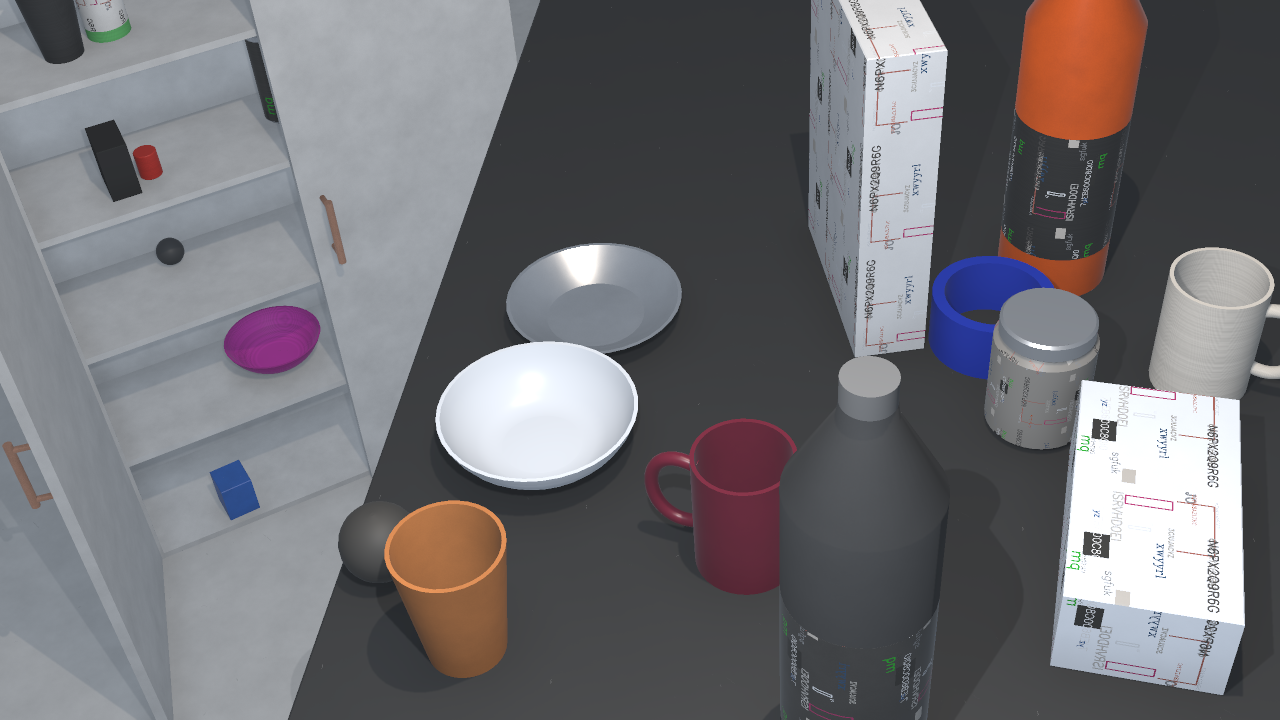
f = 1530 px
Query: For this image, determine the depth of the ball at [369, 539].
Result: 103.5 centimeters.
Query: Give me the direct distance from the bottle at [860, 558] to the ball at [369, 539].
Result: 39.9 centimeters.
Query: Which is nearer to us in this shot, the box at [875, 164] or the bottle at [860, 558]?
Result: The bottle.
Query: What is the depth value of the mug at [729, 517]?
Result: 99.5 centimeters.
